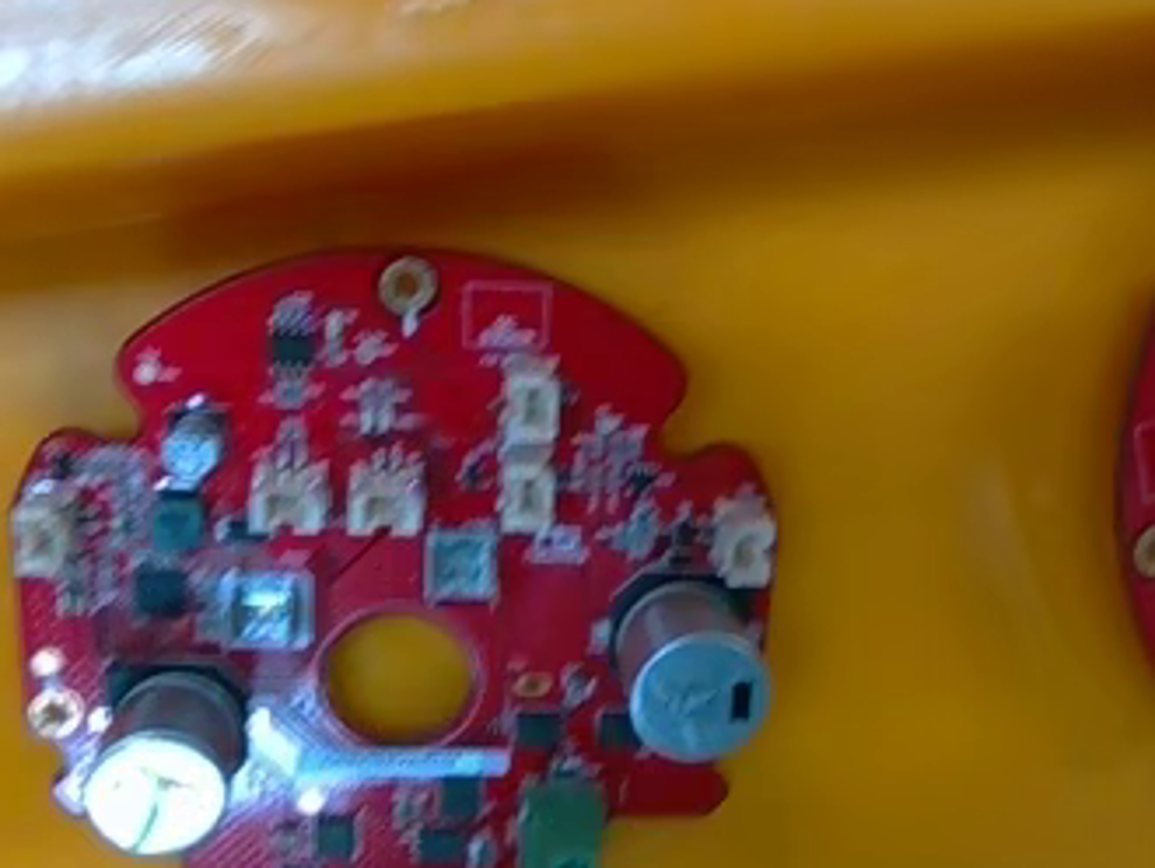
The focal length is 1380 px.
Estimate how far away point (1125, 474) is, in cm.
16.9
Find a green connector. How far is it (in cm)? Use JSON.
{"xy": [561, 831], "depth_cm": 17.1}
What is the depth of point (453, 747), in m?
0.176
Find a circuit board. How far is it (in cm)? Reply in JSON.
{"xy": [274, 463], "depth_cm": 16.2}
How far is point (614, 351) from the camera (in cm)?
16.2
